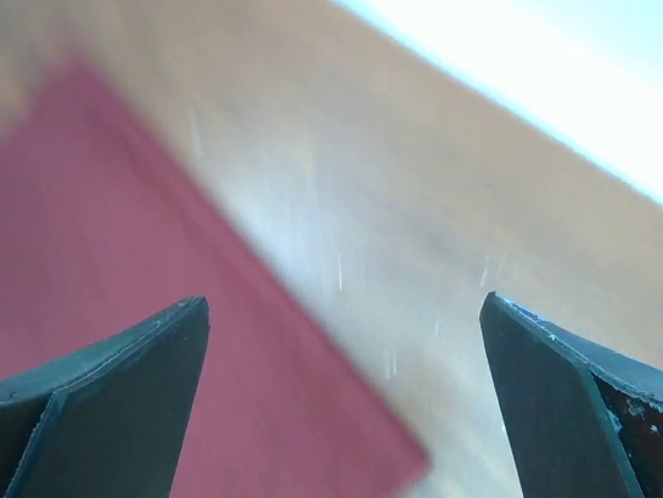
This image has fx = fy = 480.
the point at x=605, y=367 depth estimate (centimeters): 8.7
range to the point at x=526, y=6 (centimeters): 37.6
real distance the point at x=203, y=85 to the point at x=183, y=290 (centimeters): 20.3
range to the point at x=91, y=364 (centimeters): 9.2
